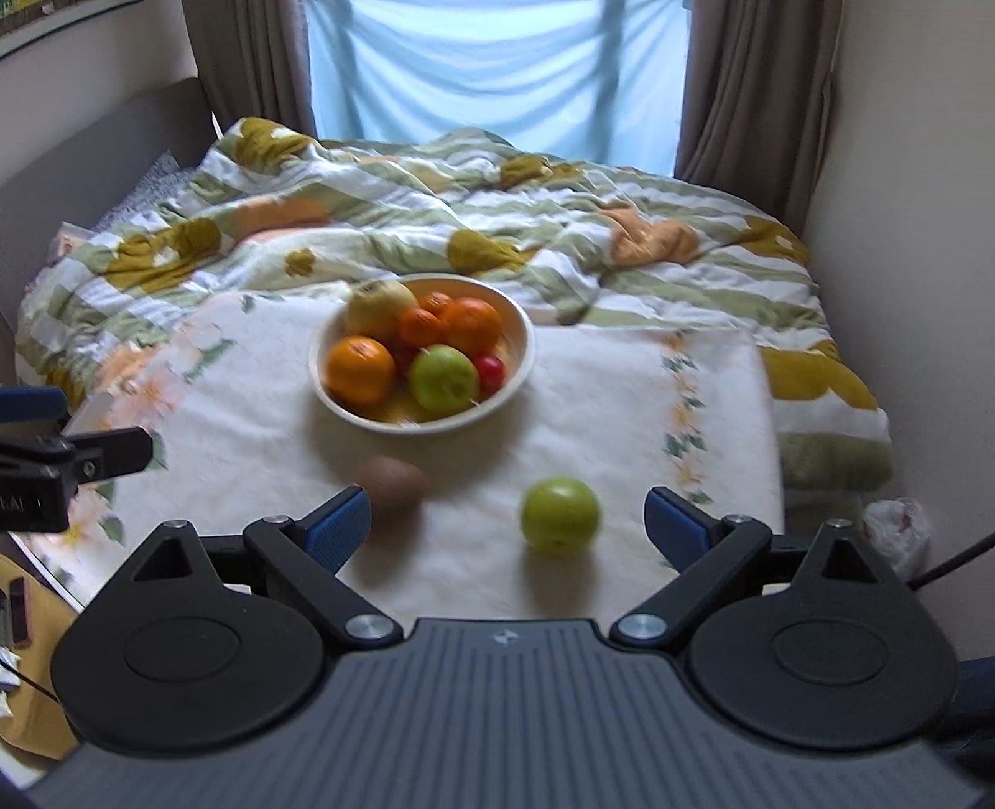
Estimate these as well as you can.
Against the loose green apple, in depth from the camera, the cream bowl at pixel x=521, y=325 is farther.
To place the loose green apple at the brown kiwi, the robot would have to move it horizontally to the left in the image.
The way the cream bowl at pixel x=521, y=325 must go, vertically in the frame, to land at the brown kiwi is down.
The cream bowl at pixel x=521, y=325 is the target; the vertical direction the loose green apple needs to travel in the image is up.
